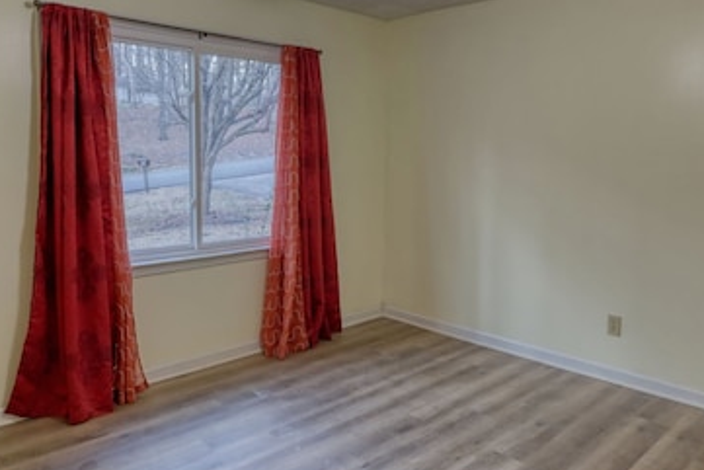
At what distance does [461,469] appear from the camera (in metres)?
2.46

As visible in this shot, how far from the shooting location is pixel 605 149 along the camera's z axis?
3.26m

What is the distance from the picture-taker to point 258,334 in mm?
3898

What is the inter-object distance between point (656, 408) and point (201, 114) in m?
3.21

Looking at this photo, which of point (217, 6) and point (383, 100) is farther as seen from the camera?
point (383, 100)

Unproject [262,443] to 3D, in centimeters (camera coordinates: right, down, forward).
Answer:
(-42, 99, 270)

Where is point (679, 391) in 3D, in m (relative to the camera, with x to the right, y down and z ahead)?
(1.89, 0.89, 3.10)

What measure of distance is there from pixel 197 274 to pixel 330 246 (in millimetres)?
985

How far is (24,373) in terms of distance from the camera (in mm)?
2912

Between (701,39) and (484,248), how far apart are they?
6.17 feet

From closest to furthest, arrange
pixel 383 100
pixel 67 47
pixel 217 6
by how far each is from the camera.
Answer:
pixel 67 47 → pixel 217 6 → pixel 383 100

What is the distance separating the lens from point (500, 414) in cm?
297

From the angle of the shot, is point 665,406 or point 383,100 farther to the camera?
point 383,100

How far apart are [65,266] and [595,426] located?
284 cm

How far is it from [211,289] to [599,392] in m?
2.49

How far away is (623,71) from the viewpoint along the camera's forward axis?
3129 mm

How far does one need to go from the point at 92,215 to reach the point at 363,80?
2330mm

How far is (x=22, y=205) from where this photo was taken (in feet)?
9.44

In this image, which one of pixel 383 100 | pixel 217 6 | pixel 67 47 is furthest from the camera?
pixel 383 100

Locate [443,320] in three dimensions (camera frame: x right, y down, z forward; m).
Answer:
(0.73, 0.66, 4.28)

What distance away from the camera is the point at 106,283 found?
9.84 ft

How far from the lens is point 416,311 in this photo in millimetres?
4478
